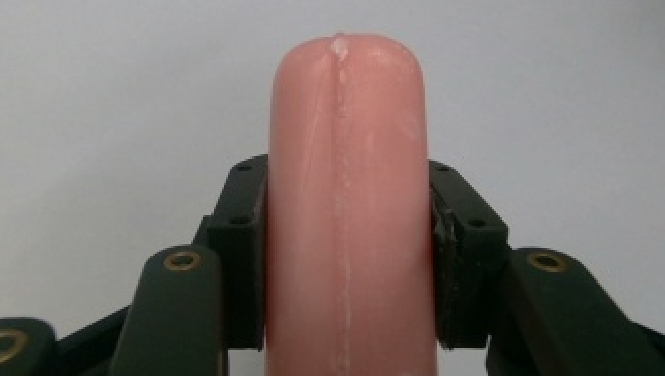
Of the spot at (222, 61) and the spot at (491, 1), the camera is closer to the spot at (222, 61).
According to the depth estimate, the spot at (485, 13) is 0.25 m from the camera.
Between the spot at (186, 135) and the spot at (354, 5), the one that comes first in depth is the spot at (186, 135).
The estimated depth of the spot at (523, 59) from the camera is 0.25 m.
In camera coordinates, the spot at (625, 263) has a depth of 0.21 m.
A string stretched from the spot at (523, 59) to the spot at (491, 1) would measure 0.04 m.
